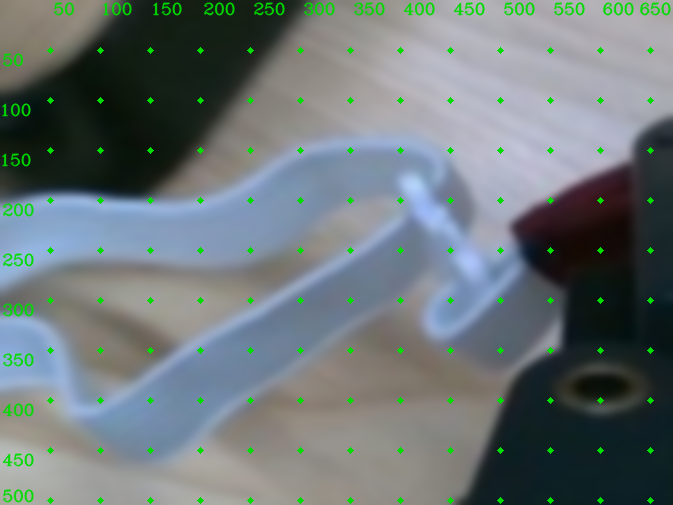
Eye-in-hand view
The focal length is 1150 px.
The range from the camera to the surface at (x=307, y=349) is 16 centimetres.
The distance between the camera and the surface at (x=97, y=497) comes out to 16 centimetres.
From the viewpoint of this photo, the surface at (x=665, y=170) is 10 centimetres away.
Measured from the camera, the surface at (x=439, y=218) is 15 centimetres away.
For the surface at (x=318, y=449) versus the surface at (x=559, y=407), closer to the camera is the surface at (x=559, y=407).
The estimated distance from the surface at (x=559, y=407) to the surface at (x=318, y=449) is 8 centimetres.
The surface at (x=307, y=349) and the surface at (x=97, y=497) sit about 3 centimetres from each other.
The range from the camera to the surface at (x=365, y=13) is 18 centimetres.
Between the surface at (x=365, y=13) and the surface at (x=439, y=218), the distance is 4 centimetres.
